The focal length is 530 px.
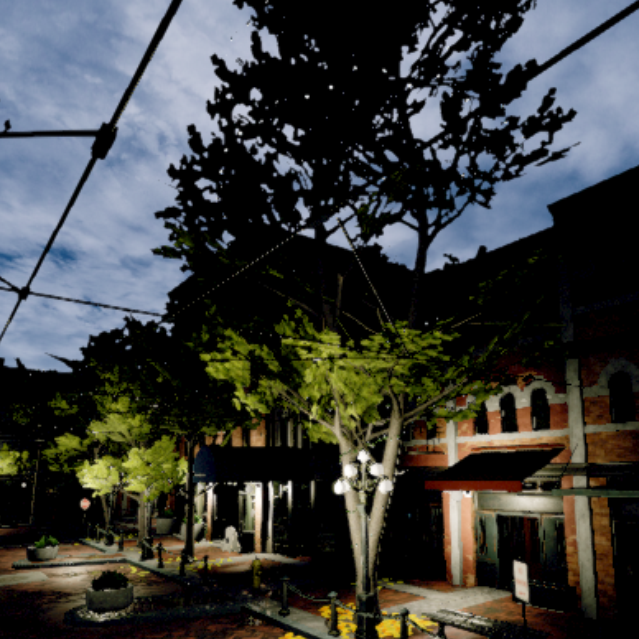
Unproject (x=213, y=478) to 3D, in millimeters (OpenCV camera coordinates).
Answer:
(-3429, 5267, 17089)

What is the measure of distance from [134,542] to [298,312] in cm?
2036

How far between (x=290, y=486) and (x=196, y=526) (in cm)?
769

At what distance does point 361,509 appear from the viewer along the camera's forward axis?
1017cm

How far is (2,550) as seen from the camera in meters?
24.8

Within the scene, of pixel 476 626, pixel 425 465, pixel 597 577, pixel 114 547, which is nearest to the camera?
pixel 476 626

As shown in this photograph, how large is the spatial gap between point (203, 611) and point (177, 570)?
588cm

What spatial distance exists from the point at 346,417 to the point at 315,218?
27.1 feet

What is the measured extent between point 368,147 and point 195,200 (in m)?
4.46

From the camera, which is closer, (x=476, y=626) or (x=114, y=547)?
(x=476, y=626)

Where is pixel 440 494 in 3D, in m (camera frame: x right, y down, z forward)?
(3.80, 5.50, 15.57)

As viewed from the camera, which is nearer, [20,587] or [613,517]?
[613,517]

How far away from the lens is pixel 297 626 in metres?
10.6

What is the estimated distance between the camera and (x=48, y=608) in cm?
1360

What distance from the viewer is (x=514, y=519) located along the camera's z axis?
14.2 meters

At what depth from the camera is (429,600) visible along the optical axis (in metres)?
12.3

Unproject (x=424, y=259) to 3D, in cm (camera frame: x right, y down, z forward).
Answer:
(243, -131, 1214)

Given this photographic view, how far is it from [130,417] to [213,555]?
22.8 feet

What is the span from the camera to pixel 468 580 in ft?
45.5

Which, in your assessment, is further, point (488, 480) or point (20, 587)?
point (20, 587)

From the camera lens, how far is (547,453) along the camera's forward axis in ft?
40.5

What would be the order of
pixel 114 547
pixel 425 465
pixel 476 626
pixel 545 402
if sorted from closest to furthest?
pixel 476 626, pixel 545 402, pixel 425 465, pixel 114 547

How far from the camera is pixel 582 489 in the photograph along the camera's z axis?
8.78m
